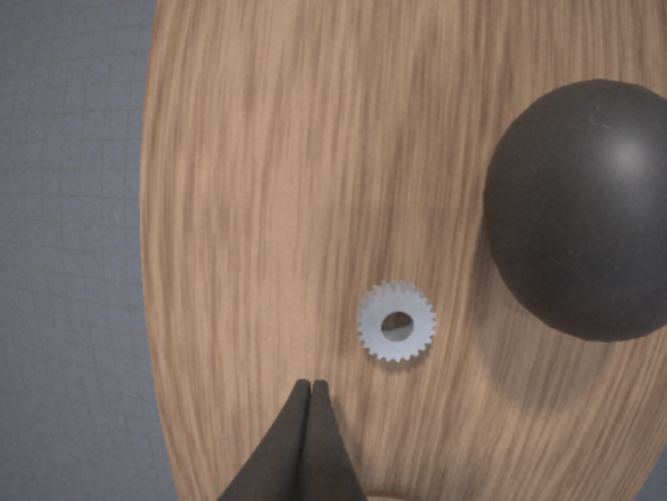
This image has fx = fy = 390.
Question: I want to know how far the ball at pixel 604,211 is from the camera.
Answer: 6.1 cm.

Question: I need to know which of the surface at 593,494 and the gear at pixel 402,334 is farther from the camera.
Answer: The surface at 593,494.

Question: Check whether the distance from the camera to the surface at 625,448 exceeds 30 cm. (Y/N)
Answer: N.

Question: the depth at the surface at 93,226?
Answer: 12.7 cm.

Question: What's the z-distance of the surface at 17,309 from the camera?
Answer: 13.6 cm.

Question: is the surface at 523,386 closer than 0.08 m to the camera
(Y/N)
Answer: N.

